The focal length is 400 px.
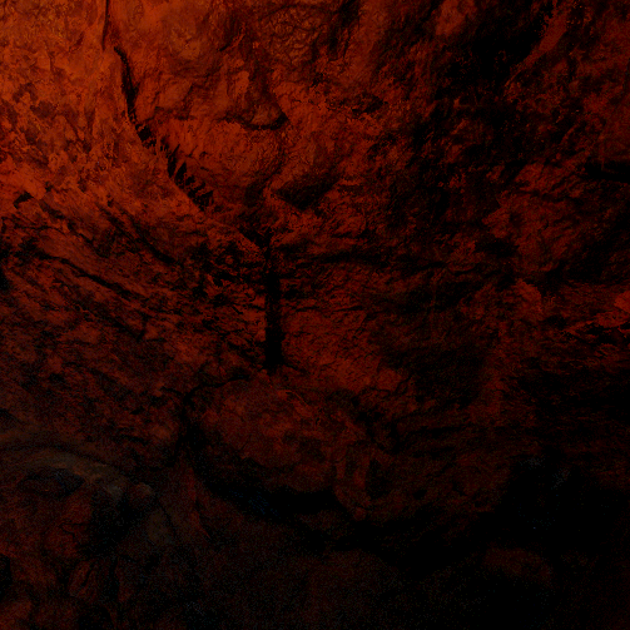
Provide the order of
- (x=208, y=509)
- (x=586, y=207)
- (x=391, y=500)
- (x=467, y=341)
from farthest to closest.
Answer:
1. (x=208, y=509)
2. (x=391, y=500)
3. (x=467, y=341)
4. (x=586, y=207)

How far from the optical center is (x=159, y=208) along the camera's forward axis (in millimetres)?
1521

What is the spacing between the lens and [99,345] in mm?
2143

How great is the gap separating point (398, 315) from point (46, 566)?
78.9 inches

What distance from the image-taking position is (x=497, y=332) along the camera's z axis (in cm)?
142

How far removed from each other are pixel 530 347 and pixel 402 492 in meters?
0.79

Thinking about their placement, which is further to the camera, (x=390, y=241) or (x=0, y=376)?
(x=0, y=376)

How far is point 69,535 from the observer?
1.82 metres

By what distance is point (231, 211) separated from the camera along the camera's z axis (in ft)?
4.83

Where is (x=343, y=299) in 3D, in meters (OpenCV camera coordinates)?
(0.11, -0.05, 1.52)

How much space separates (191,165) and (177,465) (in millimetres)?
1548

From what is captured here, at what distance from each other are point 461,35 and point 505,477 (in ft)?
5.18

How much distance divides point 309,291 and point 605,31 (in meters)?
1.12

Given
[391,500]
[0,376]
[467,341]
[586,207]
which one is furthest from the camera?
[0,376]

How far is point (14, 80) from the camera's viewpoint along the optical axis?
5.57 ft

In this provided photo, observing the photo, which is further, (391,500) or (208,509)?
(208,509)

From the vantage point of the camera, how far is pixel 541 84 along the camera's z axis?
1229 mm

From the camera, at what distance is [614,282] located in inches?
49.5

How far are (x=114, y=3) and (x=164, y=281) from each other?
39.3 inches

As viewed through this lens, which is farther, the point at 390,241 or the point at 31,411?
the point at 31,411

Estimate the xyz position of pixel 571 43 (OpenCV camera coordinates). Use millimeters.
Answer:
(712, -752, 1182)

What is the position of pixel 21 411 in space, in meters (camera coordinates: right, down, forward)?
(-1.81, 0.60, 2.38)

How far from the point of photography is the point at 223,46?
52.7 inches
